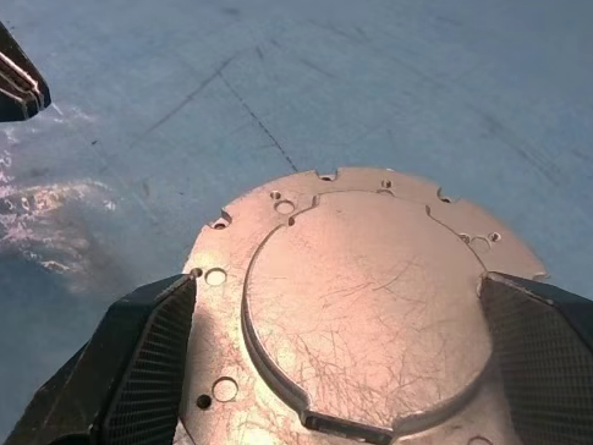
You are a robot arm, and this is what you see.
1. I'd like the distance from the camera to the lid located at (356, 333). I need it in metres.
0.095 metres.
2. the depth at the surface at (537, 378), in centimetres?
8.1 centimetres.
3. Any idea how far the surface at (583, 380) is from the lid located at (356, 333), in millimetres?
39 millimetres.
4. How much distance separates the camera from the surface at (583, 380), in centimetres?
7.0 centimetres.
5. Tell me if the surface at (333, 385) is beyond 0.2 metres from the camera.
No.
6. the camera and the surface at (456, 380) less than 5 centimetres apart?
No.
